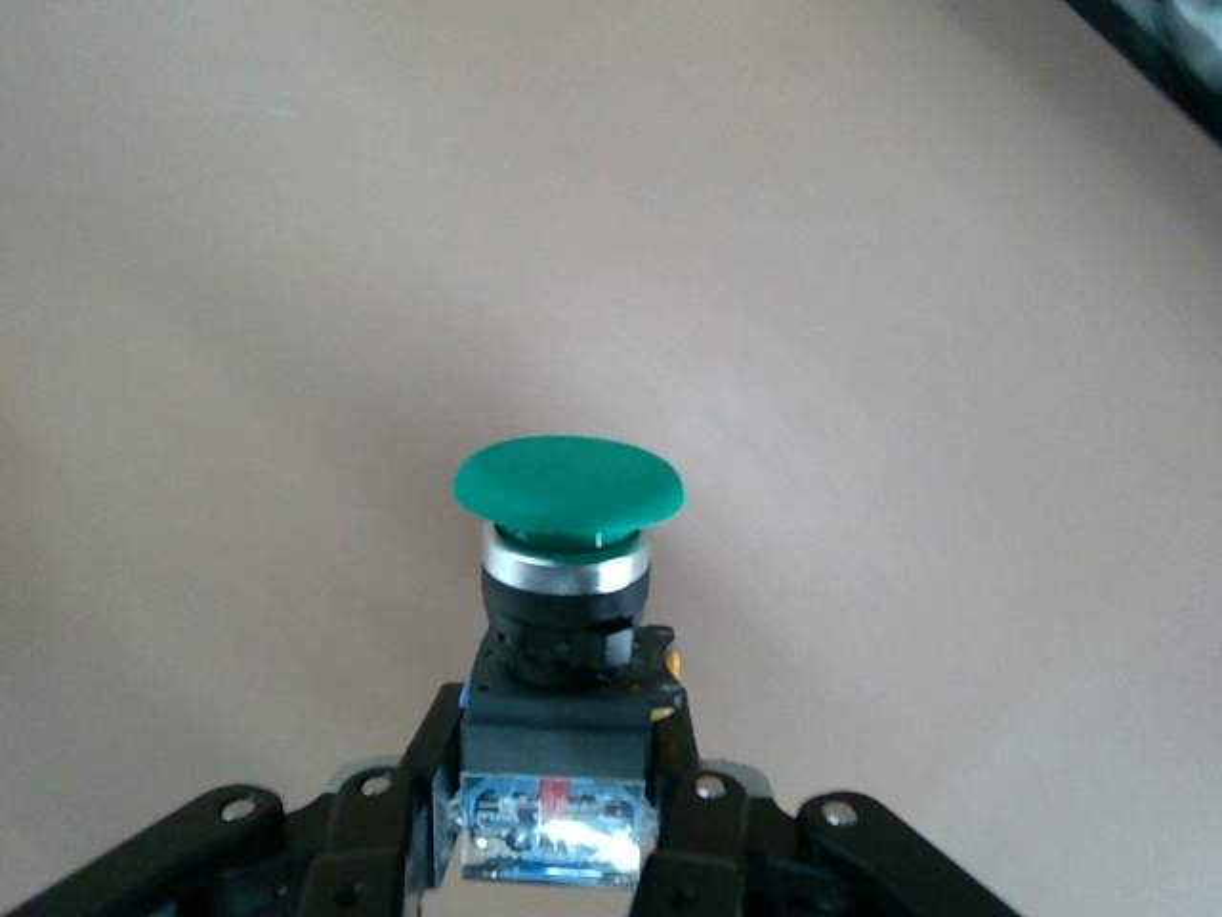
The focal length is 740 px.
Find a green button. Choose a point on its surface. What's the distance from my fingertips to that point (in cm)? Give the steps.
Where the fingertips would meet: pixel (567, 730), depth ≈ 16.4 cm
Green button: pixel (554, 491), depth ≈ 12.3 cm
Forward = object depth - fingertip depth = 12.3 - 16.4 = -4.1 cm
Right of the fingertips ≈ 0.1 cm
Down from the fingertips ≈ -5.5 cm
Straight-line distance = √(forward² + right² + down²) = √((-4.1)² + 0.1² + (-5.5)²) = 6.9 cm
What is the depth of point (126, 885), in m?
0.092
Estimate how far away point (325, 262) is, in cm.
33.6
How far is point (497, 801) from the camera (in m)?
0.125
